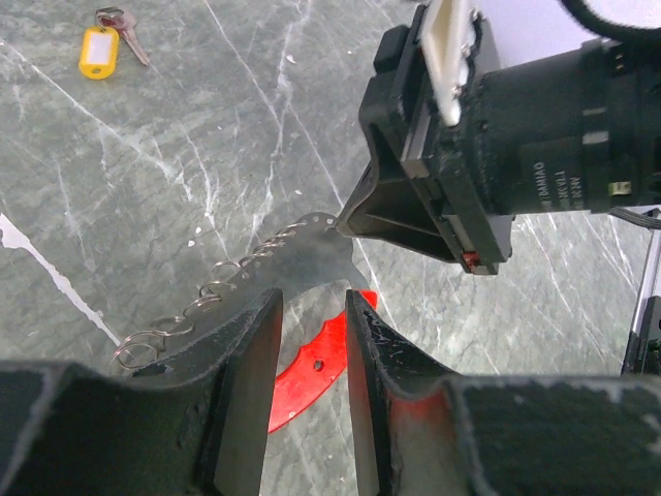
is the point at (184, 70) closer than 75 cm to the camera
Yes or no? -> yes
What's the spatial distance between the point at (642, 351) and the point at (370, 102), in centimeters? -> Somewhere around 47.0 cm.
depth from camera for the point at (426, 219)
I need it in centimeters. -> The camera is 19.5 cm from the point at (426, 219).
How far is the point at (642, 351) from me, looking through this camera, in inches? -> Roughly 17.1 in.
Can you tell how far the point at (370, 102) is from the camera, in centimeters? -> Roughly 13.8 cm.
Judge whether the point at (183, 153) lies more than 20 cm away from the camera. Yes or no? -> yes
